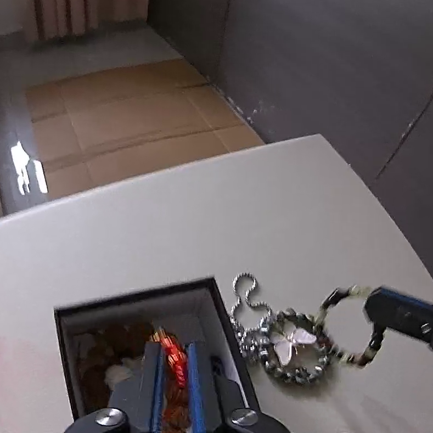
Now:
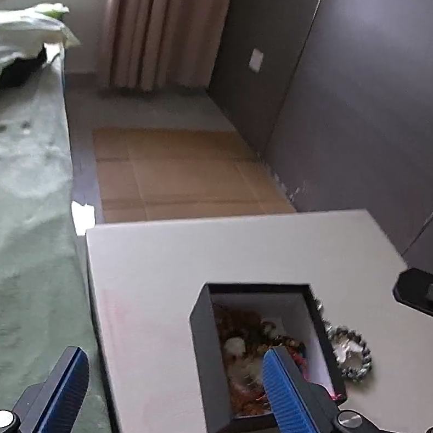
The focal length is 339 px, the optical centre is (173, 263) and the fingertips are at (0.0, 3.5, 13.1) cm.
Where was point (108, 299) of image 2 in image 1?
out of view
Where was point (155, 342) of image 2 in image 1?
[36, 368]
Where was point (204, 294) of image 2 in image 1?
[58, 322]
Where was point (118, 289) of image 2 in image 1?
out of view
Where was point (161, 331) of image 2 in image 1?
[42, 353]
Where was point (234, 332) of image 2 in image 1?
[115, 355]
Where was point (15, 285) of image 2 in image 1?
out of view
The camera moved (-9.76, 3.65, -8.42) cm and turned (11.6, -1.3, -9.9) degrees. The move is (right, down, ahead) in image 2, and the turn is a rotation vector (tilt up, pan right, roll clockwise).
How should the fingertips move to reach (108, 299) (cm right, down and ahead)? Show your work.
Match in image 1: out of view, so can't triangulate
Depth by eye: about 30.9 cm
Right of the camera = (x - centre x) * depth / focal length = (108 - 173) * 30.9 / 339 = -5.9 cm
Down from the camera = (y - centre y) * depth / focal length = (299 - 263) * 30.9 / 339 = 3.3 cm
Offset = (right, down, depth) - fingertips = (-5.9, 3.3, 30.9) - (0.0, 3.5, 13.1) = (-5.9, -0.2, 17.8) cm
Between the fingers? no
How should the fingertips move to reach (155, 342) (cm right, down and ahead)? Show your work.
Match in image 1: (36, 368)
Lens distortion: too large to triangulate
Depth by eye: about 29.0 cm
Right of the camera: about -1.6 cm
Down from the camera: about 6.9 cm
Offset = (right, down, depth) - fingertips = (-1.6, 6.9, 29.0) - (0.0, 3.5, 13.1) = (-1.6, 3.4, 15.9) cm
Between the fingers? no
